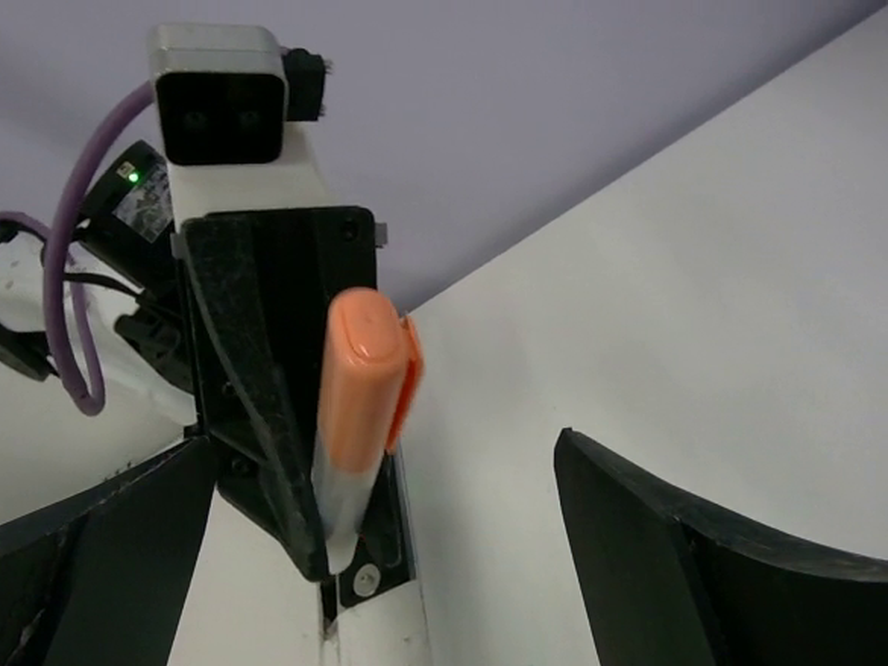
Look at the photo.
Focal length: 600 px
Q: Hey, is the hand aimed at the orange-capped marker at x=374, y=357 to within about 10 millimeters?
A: No.
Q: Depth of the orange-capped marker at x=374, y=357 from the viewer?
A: Around 126 millimeters.
